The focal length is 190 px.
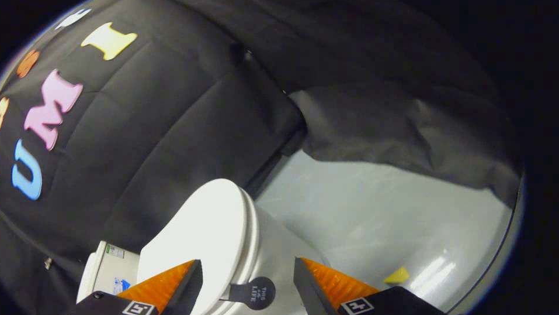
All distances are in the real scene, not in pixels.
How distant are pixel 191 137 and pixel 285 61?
1.825 ft

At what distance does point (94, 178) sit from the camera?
0.556m

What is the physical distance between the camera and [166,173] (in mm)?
771

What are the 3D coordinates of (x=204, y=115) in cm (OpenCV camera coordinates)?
(-32.9, -22.9, 78.5)

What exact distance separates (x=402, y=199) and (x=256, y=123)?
2.521 ft

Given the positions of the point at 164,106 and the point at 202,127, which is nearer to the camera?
the point at 164,106

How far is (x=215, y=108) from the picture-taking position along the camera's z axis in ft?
2.632

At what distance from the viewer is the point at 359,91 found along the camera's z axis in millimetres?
534

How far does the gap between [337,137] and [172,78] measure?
722mm

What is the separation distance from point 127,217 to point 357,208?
1.048 metres

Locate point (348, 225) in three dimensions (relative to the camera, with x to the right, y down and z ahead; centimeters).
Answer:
(16.3, 16.7, 38.2)

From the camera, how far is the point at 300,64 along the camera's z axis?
613 millimetres

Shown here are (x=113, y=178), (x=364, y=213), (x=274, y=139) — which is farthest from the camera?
(x=274, y=139)

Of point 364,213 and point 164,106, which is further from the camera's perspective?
point 164,106

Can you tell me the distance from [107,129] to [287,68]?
814mm

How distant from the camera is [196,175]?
85.9 cm

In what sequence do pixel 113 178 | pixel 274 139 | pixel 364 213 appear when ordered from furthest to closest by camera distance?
pixel 274 139 > pixel 113 178 > pixel 364 213

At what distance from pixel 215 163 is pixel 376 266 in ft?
2.737

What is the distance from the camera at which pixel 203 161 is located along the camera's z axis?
85.7 cm

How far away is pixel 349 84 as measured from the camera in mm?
546

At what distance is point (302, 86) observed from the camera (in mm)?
705

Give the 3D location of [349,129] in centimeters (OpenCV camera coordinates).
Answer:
(23.7, -11.3, 60.4)
